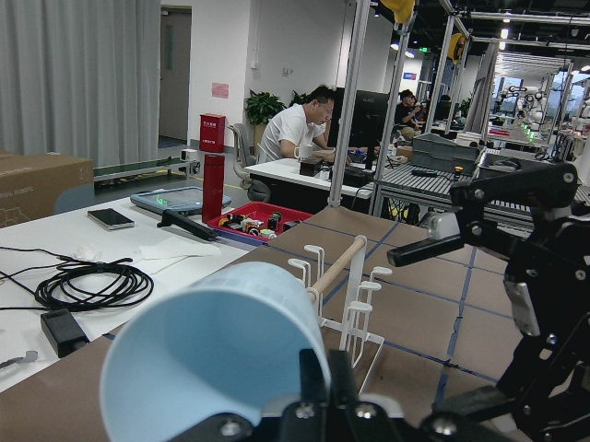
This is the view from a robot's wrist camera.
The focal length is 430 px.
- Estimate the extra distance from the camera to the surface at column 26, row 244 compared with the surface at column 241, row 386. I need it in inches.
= 34.9
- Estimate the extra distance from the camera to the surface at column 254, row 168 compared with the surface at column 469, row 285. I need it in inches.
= 54.9
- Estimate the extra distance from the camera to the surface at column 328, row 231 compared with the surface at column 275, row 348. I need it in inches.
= 39.6
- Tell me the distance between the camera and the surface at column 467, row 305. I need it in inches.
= 34.7
